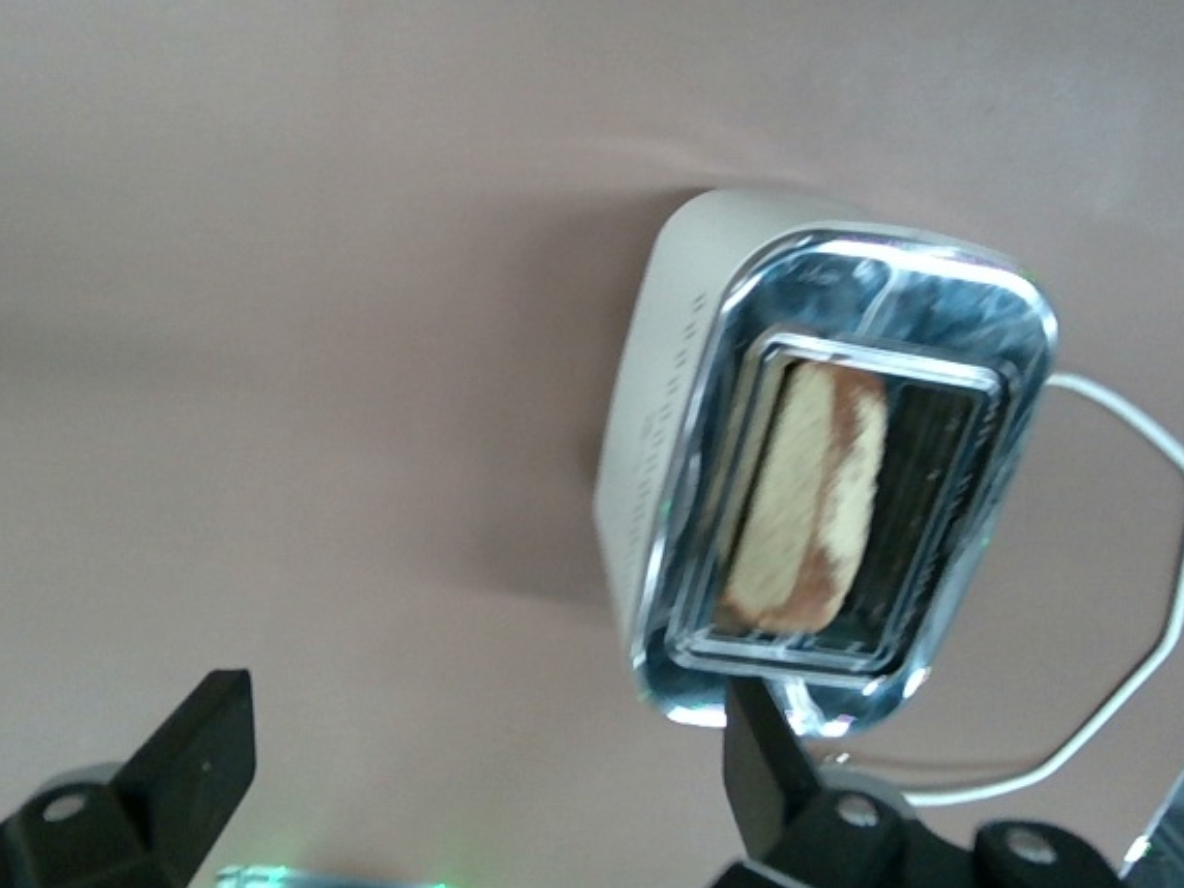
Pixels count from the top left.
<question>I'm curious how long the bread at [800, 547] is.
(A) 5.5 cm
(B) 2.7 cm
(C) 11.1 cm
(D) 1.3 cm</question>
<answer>C</answer>
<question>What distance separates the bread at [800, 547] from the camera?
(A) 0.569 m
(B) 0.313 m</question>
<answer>B</answer>
